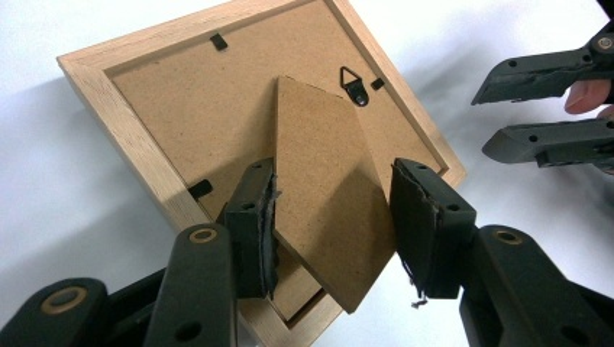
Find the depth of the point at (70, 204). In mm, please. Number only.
111

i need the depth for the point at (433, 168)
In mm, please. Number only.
146

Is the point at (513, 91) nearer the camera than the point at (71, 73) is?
no

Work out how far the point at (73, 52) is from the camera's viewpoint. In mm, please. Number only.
96

